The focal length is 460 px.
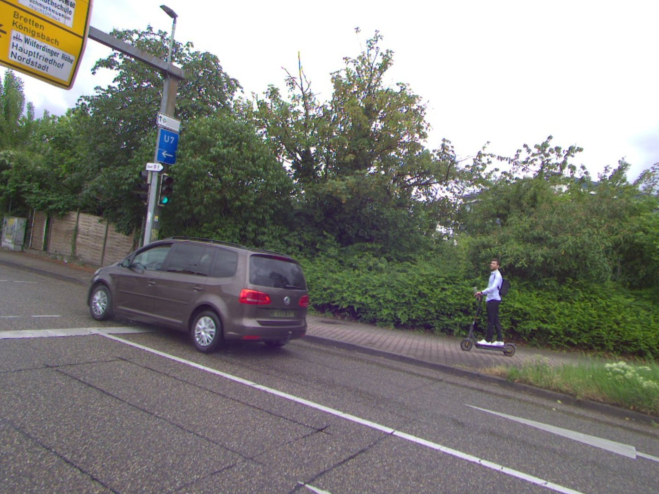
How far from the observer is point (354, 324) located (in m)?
11.9

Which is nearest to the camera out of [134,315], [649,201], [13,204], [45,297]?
[134,315]

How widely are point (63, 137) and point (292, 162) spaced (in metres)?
9.22

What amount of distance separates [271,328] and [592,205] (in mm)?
11500

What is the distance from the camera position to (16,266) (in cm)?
1648

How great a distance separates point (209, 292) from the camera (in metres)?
6.93

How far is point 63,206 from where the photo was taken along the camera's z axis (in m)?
19.2

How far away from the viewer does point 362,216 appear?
16606 mm

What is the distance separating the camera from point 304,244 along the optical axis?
50.5 ft

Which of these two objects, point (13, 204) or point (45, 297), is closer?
point (45, 297)

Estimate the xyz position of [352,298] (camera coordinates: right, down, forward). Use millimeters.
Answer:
(636, 1376, 12476)

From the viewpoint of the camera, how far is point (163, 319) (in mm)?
7344

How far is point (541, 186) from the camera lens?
14240 millimetres

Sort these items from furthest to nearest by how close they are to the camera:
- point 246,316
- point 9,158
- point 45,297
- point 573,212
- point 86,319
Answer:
point 9,158, point 573,212, point 45,297, point 86,319, point 246,316

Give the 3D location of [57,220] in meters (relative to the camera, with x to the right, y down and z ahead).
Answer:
(-11.07, -1.02, 19.83)

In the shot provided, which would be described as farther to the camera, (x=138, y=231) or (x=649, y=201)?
(x=138, y=231)

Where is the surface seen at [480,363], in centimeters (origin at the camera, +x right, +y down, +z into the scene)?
(280, 208, 816)

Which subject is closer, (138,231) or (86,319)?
(86,319)

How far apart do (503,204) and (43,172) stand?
1928cm

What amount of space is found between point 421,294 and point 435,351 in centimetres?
353

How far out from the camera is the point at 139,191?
16462mm

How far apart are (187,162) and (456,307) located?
26.9 ft

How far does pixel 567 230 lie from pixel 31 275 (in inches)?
626
